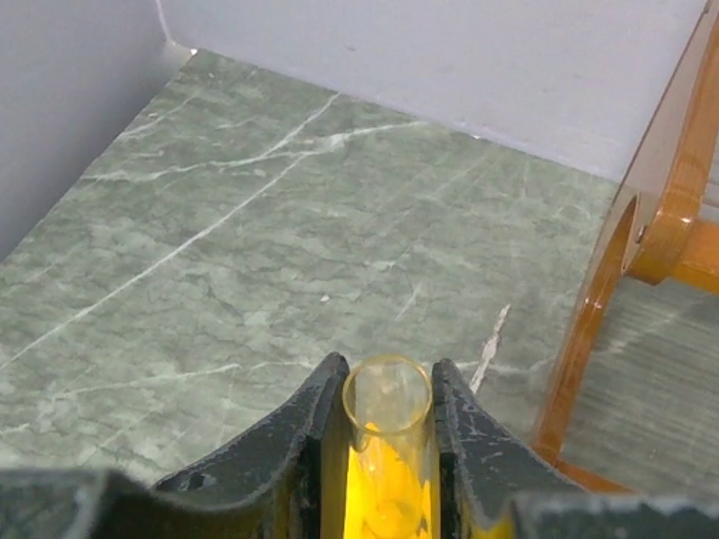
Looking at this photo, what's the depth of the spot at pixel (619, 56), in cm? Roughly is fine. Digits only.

34

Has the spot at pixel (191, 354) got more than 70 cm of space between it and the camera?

no

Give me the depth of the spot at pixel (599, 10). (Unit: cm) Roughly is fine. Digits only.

33

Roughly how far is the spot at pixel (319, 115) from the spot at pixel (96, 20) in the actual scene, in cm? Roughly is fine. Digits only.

15

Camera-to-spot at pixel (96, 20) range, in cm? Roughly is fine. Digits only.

43

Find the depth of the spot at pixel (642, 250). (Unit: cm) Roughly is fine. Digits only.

18

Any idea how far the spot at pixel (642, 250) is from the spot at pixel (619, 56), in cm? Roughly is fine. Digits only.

21

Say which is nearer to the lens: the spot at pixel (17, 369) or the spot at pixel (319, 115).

spot at pixel (17, 369)

